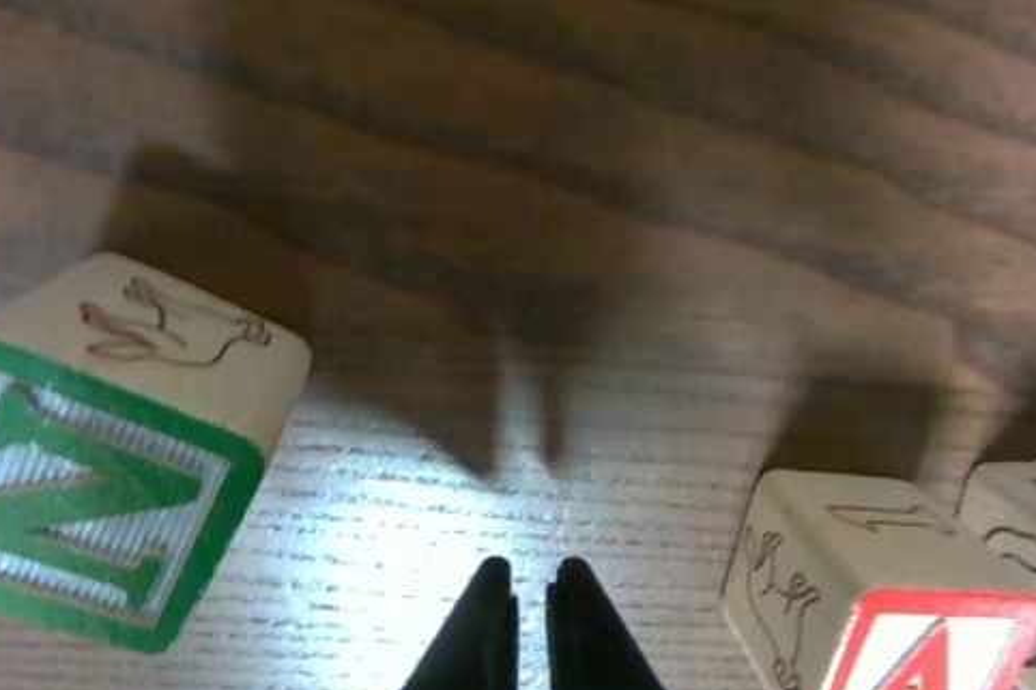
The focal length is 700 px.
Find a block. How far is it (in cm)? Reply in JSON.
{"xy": [114, 394], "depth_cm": 6.6}
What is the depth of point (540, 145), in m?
0.09
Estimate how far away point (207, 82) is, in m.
0.08
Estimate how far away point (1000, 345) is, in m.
0.11
